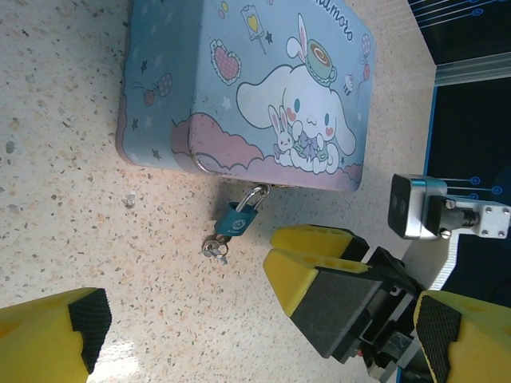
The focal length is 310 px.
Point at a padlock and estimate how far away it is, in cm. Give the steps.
Position in the image: (240, 215)
Edges: (230, 202), (254, 218)
Size in the image = sqrt((254 - 230)**2 + (218 - 202)**2) = 29 px
Physical size ~ 2.2 cm
Distance from the camera = focal length * physical size / size in the image = 310 * 2.2 / 29 = 23.5 cm
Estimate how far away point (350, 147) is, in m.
0.23
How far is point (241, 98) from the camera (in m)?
0.15
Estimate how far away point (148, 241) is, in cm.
19.8
